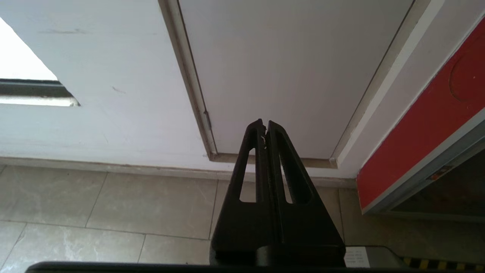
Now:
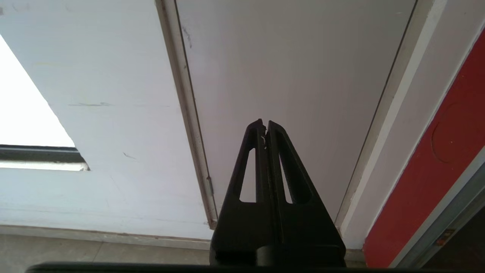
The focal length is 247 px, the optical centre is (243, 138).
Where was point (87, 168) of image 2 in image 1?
[77, 104]
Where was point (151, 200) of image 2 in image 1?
[148, 135]
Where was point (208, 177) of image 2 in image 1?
[205, 112]
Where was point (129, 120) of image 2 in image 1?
[112, 51]
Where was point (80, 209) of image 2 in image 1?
[79, 143]
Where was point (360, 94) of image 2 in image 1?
[378, 18]
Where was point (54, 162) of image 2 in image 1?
[41, 97]
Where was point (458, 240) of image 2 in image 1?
[452, 175]
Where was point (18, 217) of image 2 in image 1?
[21, 150]
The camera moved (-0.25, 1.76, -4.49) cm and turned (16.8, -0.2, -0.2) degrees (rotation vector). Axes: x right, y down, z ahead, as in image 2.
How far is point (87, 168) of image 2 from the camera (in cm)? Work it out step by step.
Match in image 1: (77, 104)
Lens distortion: small
Without the rotation = (77, 104) rotated by (-16.8, 0.2, 0.2) degrees = (78, 176)
Shift in x = 78 − 87 = -9 px, too small to triangulate
Estimated depth ≈ 87.8 cm
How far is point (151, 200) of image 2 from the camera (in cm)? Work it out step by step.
Match in image 1: (148, 135)
Lens distortion: small
Without the rotation = (148, 135) rotated by (-16.8, 0.2, 0.2) degrees = (145, 209)
Shift in y = 209 − 200 = 9 px, too small to triangulate
Estimated depth ≈ 96.2 cm
